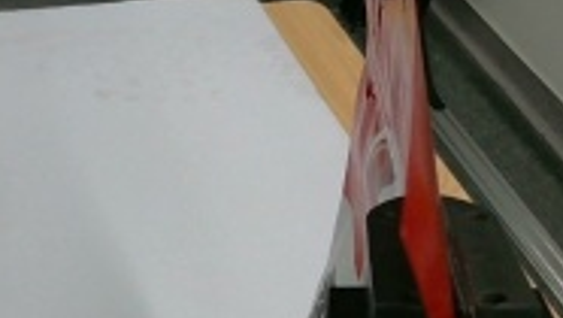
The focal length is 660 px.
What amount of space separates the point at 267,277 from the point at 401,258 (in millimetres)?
378

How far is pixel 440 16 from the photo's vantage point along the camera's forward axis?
6.123 feet

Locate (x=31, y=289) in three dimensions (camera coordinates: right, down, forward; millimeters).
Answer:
(-154, 82, 429)

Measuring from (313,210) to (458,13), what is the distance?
4.833 feet

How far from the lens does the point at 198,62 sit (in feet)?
1.992

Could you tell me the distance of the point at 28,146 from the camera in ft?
1.670

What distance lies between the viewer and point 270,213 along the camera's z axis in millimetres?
499

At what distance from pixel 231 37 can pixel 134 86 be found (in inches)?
4.48

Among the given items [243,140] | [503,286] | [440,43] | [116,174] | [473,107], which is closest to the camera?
[503,286]

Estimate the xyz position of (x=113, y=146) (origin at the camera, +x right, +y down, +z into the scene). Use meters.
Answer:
(-0.125, -0.008, 0.522)

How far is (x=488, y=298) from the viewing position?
0.252ft

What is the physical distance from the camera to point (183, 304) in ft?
1.429

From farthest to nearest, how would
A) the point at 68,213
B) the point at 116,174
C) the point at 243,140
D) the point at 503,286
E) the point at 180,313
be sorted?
the point at 243,140 > the point at 116,174 > the point at 68,213 > the point at 180,313 > the point at 503,286

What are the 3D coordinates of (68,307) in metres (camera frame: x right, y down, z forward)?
(-0.131, 0.093, 0.423)

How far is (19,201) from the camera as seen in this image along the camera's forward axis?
475 millimetres

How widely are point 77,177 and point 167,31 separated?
190 mm

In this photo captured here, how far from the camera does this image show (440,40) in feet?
5.889

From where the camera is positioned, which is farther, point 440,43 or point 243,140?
point 440,43

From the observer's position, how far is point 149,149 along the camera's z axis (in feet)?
1.726

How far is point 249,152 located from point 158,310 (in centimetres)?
15.9

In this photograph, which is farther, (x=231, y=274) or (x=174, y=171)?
(x=174, y=171)

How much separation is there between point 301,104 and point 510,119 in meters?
1.161

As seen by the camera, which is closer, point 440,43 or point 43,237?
point 43,237
